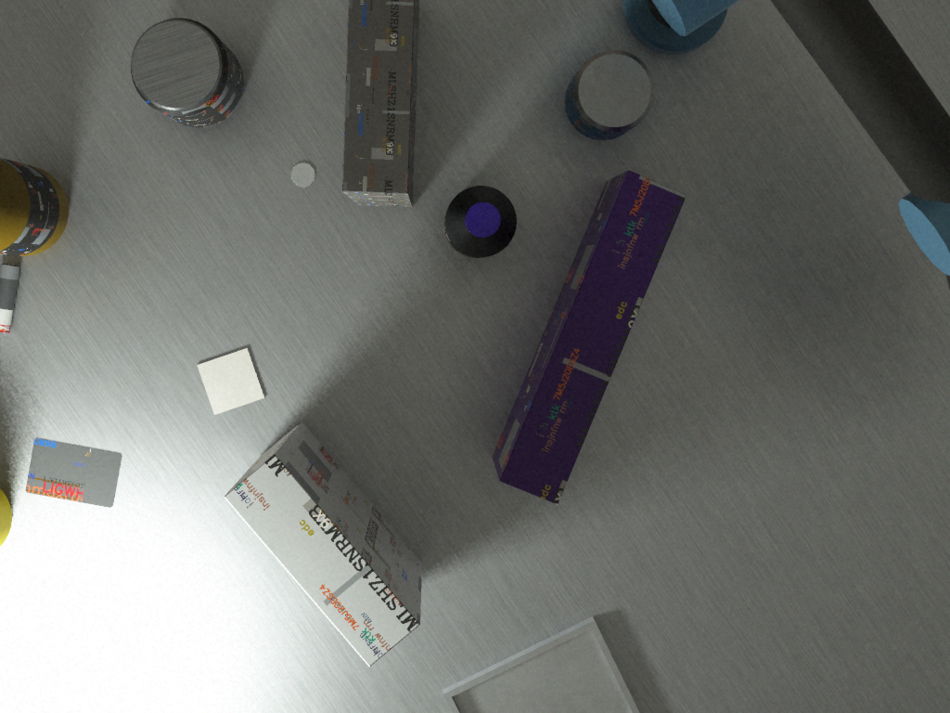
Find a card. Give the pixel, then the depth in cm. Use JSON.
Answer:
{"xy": [73, 473], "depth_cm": 163.1}

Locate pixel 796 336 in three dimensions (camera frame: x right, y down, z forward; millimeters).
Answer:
(315, -20, 1643)

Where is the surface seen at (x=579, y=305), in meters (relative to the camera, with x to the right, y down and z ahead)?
(0.090, -0.044, 1.450)

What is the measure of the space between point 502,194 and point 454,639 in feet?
1.488

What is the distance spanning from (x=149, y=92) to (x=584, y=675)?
0.697 m

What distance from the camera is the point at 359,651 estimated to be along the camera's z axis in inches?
53.69

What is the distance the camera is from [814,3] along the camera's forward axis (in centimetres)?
122.8

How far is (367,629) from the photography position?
1363 mm

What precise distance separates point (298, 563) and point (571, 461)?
0.850 feet

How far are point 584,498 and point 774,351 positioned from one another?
23.5 centimetres

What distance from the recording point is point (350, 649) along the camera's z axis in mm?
1649

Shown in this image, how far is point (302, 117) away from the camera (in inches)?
63.75

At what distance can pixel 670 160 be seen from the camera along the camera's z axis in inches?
64.20

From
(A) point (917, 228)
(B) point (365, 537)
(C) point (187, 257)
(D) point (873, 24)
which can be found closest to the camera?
(D) point (873, 24)

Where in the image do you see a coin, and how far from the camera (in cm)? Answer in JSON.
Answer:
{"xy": [302, 175], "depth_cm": 162.0}

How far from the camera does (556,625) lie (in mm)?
1653

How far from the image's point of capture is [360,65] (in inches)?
51.98

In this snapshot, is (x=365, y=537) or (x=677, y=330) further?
(x=677, y=330)

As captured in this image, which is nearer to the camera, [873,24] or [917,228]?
[873,24]
